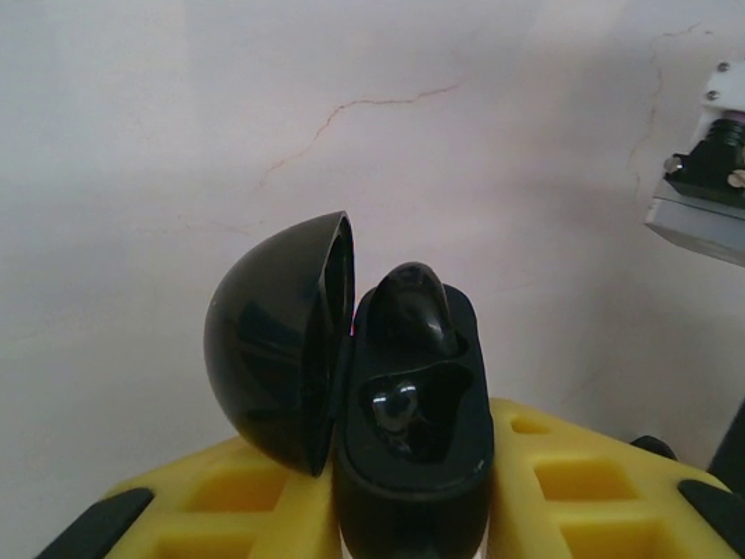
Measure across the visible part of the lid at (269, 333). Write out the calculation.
True span ~ 1.9 cm
Opposite edges: (206, 324), (342, 345)
Span in pixels = sqrt((342 - 206)**2 + (345 - 324)**2) = 138 px
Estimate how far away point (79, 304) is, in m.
0.185
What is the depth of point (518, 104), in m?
0.301
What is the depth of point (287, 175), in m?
0.238
